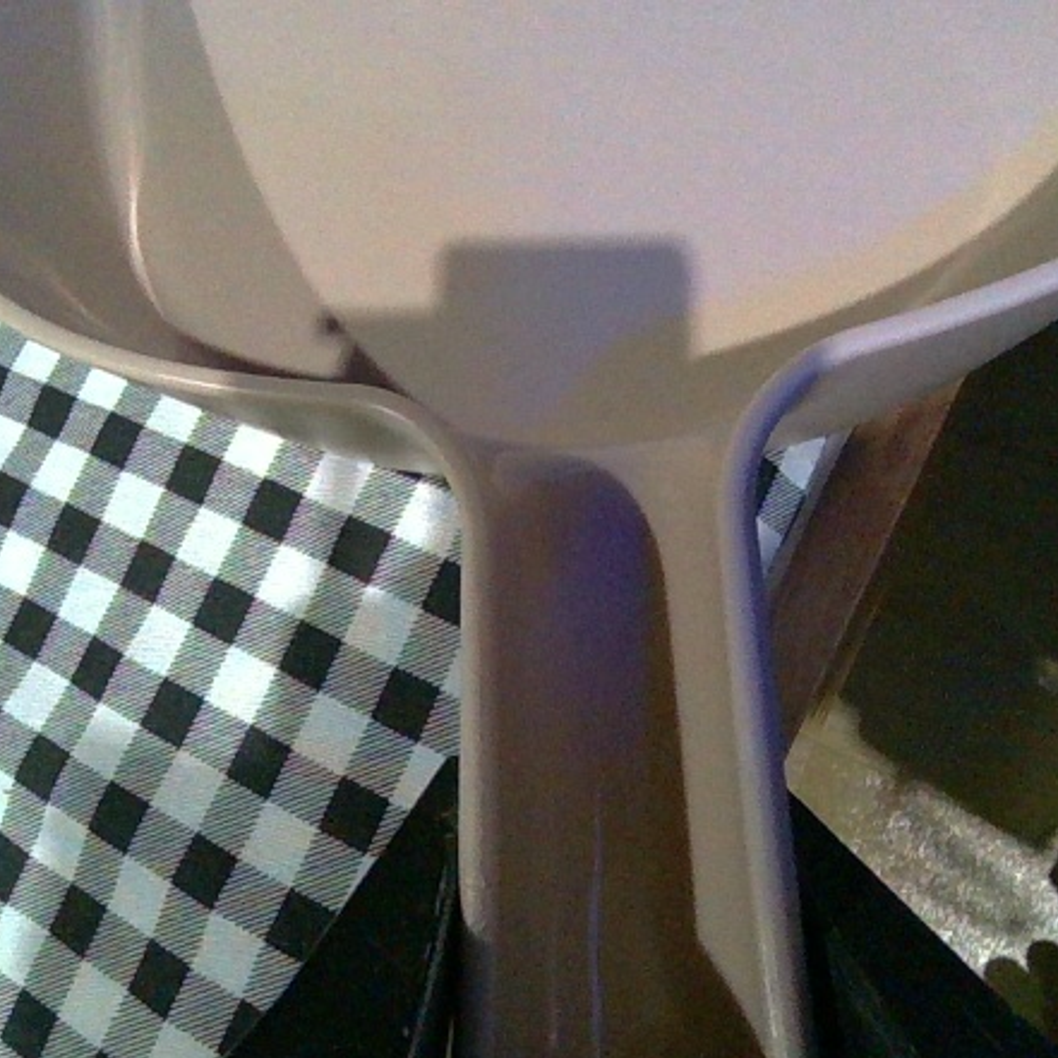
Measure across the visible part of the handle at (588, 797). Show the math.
Actual size ≈ 2.7 cm
Edges: (461, 797), (783, 797)
Size in the image = 783 - 461 = 322 px
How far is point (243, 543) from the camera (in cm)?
19.1
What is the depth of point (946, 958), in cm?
7.4
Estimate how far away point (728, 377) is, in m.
0.157
